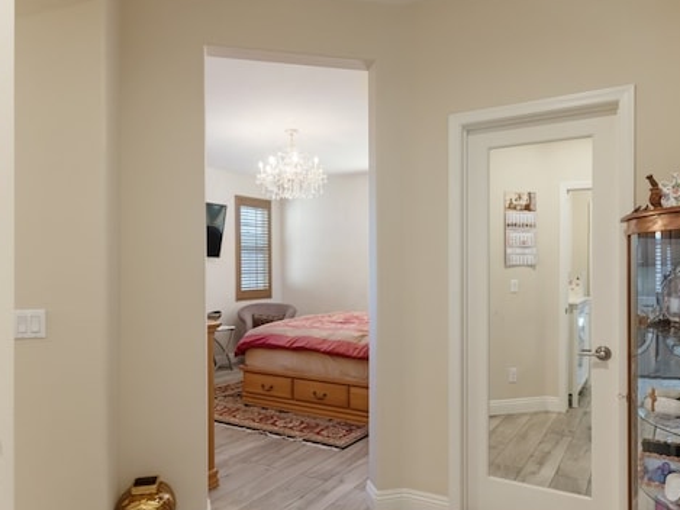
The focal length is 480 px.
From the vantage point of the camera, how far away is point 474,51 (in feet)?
8.21

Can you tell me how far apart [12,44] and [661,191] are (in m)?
2.11

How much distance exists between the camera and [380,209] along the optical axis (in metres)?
2.62

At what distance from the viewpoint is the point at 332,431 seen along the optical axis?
3.93 metres

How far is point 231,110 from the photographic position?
4658 millimetres

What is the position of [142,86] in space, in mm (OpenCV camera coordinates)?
(-936, -797, 2379)

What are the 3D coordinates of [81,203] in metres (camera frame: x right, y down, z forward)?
(-1.06, -0.21, 2.02)

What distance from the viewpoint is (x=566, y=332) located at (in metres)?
2.33

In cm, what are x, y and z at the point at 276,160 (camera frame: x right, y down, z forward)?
(-73, -108, 567)

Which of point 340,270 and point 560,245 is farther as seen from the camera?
point 340,270

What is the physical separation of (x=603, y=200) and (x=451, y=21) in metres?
1.22

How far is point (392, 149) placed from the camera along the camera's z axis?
2.65 metres

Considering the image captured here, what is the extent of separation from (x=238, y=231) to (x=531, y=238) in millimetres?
5487

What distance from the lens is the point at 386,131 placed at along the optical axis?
2.64m

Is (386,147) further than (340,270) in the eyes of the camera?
No

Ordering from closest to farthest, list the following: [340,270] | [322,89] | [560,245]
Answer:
1. [560,245]
2. [322,89]
3. [340,270]

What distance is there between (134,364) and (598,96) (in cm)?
247

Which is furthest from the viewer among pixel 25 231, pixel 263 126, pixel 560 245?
pixel 263 126

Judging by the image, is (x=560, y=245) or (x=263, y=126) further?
(x=263, y=126)

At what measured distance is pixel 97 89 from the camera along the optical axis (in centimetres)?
205

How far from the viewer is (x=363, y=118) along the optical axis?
15.9 feet

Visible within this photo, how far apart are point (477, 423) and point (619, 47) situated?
6.23ft

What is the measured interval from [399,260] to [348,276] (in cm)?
492
